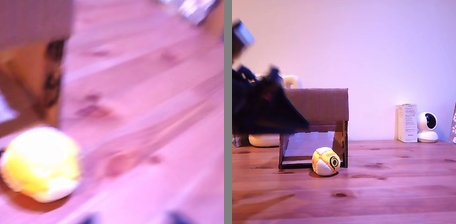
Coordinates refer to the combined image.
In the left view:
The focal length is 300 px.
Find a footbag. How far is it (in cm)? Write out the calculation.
Pixel: (41, 162)
Opposite edges: (7, 146), (78, 181)
Size in pixels = √((78 - 7)² + (181 - 146)²) = 79 px
Actual size ≈ 5.7 cm
Depth = focal length × actual size / size in pixels = 300 × 5.7 / 79 = 21.6 cm
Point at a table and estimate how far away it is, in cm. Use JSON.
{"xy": [205, 138], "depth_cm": 34.0}
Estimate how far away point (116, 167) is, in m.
0.280
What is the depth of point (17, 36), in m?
0.199
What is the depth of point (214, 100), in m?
0.402
